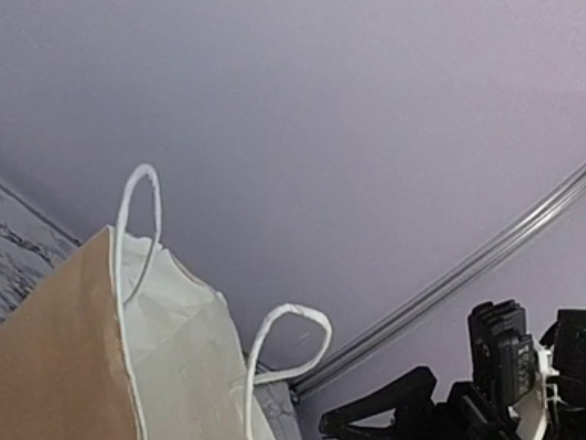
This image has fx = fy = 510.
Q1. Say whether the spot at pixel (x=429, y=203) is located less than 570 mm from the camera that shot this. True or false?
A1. false

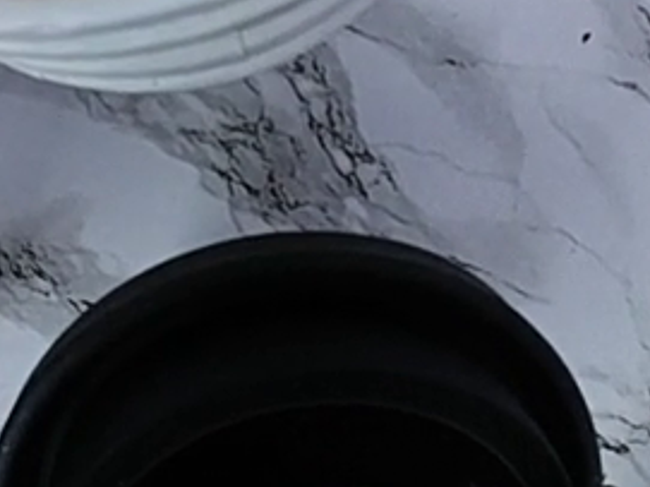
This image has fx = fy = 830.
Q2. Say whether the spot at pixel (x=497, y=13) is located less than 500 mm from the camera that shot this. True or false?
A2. true

